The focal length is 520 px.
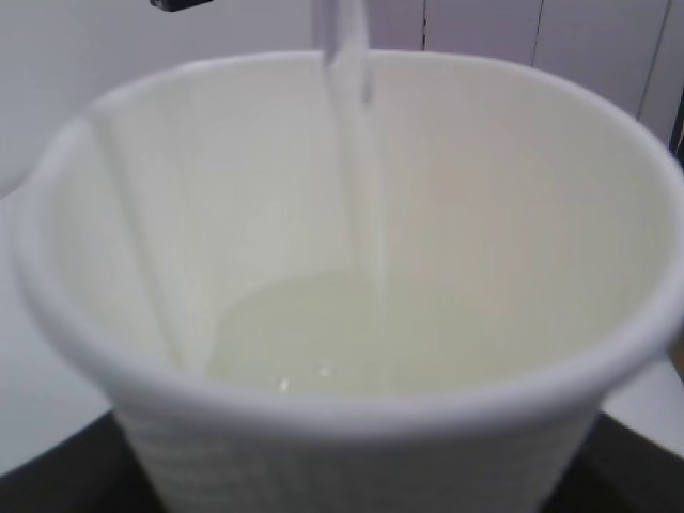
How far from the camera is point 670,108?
2.268m

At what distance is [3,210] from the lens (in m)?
0.523

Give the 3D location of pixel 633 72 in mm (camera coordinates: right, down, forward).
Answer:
(1197, -687, 2183)

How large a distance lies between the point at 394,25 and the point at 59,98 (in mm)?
1590

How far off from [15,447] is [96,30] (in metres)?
0.514

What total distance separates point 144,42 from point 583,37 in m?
1.905

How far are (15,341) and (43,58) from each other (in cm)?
37.0

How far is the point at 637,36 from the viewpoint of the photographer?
6.896 feet

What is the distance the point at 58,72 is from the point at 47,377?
41.5 cm

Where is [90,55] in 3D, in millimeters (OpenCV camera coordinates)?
(-301, -220, 634)

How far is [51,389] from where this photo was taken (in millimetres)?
320

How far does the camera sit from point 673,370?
1.061 feet

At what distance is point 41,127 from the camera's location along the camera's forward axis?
602mm

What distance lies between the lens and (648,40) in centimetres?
211.6

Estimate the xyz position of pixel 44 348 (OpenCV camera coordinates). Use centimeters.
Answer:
(-19.4, 7.2, 34.7)

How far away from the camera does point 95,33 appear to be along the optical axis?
0.635 meters

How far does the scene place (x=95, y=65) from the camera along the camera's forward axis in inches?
25.37

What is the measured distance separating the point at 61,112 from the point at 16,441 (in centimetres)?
44.5
